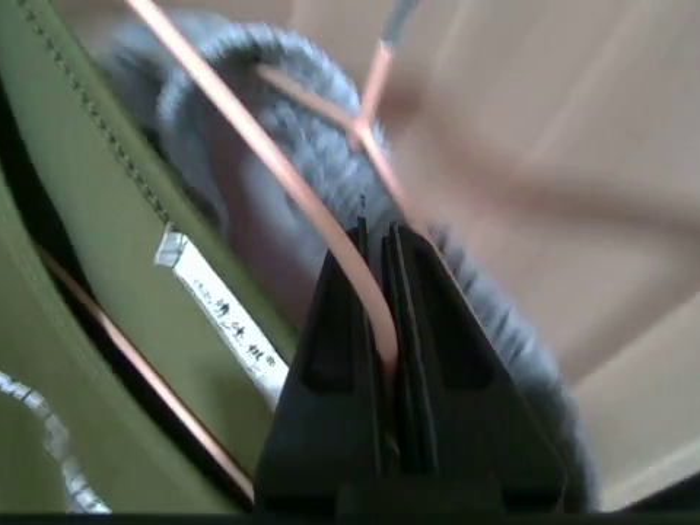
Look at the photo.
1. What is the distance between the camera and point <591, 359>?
42.7 centimeters
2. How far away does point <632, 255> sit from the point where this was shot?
35.1 centimeters
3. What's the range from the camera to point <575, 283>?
38.2 centimeters
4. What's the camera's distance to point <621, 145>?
30.8 centimeters
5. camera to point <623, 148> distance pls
30.8 centimeters
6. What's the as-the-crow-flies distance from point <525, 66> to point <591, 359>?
27.1 centimeters
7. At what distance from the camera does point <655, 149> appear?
30.3 centimeters
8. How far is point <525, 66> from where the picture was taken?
29.0 centimeters
